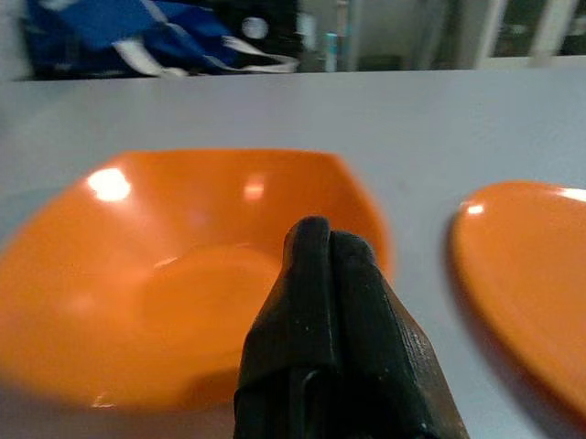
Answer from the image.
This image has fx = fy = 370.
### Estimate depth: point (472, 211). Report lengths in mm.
approximately 274 mm

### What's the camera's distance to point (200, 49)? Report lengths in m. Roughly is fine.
approximately 0.73 m

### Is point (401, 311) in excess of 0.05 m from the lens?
yes

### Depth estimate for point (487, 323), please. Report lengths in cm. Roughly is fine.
approximately 20 cm

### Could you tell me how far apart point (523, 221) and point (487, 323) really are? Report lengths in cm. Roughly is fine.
approximately 11 cm

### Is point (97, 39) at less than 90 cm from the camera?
yes

